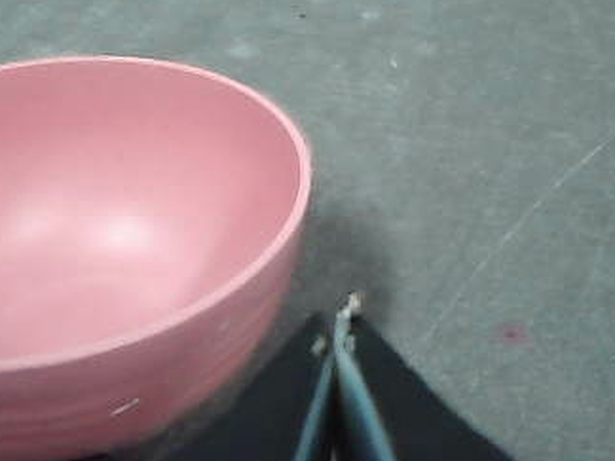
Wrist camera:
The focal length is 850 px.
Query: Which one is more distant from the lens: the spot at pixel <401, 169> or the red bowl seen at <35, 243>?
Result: That would be the spot at pixel <401, 169>.
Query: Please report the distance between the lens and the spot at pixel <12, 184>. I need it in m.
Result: Estimated at 0.308 meters.
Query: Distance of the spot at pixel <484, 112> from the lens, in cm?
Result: Roughly 41.7 centimeters.
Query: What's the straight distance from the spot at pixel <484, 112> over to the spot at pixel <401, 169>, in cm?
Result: Just about 6.8 centimeters.
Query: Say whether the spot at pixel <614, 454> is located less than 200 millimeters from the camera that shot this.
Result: no
